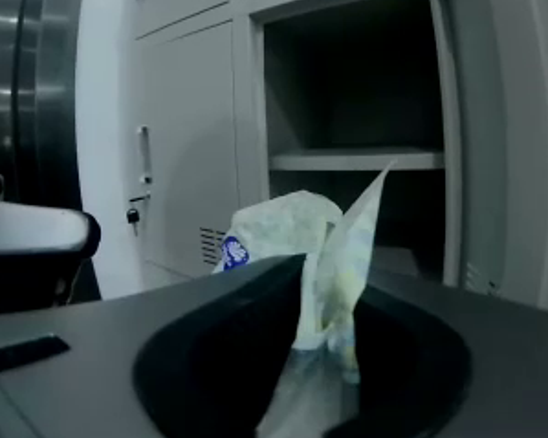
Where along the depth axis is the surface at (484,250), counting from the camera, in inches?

Estimated at 8.9 inches.

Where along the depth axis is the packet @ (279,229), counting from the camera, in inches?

Estimated at 6.0 inches.

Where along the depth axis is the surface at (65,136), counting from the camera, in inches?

Estimated at 17.5 inches.

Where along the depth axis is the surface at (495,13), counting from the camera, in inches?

Estimated at 4.7 inches.

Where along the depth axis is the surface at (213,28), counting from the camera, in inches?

Estimated at 13.8 inches.

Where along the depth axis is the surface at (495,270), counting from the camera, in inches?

Estimated at 8.1 inches.

